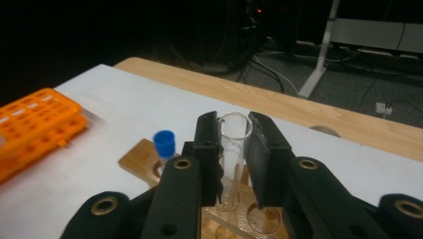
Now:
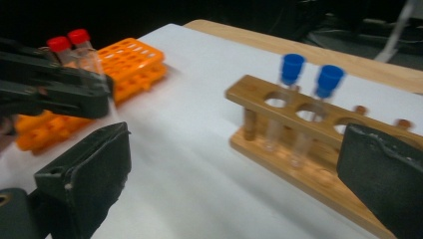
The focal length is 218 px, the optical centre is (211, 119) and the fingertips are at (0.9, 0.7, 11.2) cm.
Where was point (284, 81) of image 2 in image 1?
[162, 157]
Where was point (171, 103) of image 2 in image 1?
[87, 159]
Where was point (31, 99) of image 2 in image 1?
out of view
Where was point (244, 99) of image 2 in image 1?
[132, 170]
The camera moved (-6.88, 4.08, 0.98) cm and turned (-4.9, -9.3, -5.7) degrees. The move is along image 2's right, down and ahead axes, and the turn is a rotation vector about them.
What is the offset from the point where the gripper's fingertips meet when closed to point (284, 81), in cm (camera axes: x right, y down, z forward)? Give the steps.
In image 1: (162, 157)
Lens distortion: small
Corrected for the turn = (162, 157) rotated by (4.9, 9.3, 5.7) degrees = (196, 134)
Shift in x = 196 - 284 = -88 px
Pixels from centre = 196 - 211 = -15 px
Depth = (focal length × move right - pixels from centre × move ahead) / shift = (218 × (-6.88) - (-15) × 0.98) / (-88) = (-1499.84 - (-14.7)) / (-88) = -1485.14 / (-88) = 16.9 cm
Right of the camera = (x - centre x) × depth / focal length = (284 - 211) × 16.9 / 218 = 5.7 cm
Down from the camera = (y - centre y) × depth / focal length = (81 - 119) × 16.9 / 218 = -2.9 cm
Offset = (right, down, depth) - fingertips = (5.7, -2.9, 16.9) - (0.9, 0.7, 11.2) = (4.8, -3.6, 5.7) cm
If I closed now, would that point be between the fingertips? no
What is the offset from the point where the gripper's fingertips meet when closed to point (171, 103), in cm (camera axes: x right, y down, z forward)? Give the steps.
In image 1: (87, 159)
Lens distortion: small
Corrected for the turn = (87, 159) rotated by (4.9, 9.3, 5.7) degrees = (129, 128)
Shift in x = 129 - 171 = -42 px
Pixels from centre = 129 - 211 = -82 px
Depth = (focal length × move right - pixels from centre × move ahead) / shift = (218 × (-6.88) - (-82) × 0.98) / (-42) = (-1499.84 - (-80.36)) / (-42) = -1419.48 / (-42) = 33.8 cm
Right of the camera = (x - centre x) × depth / focal length = (171 - 211) × 33.8 / 218 = -6.2 cm
Down from the camera = (y - centre y) × depth / focal length = (103 - 119) × 33.8 / 218 = -2.5 cm
Offset = (right, down, depth) - fingertips = (-6.2, -2.5, 33.8) - (0.9, 0.7, 11.2) = (-7.1, -3.2, 22.6) cm
If I closed now, would that point be between the fingertips? no
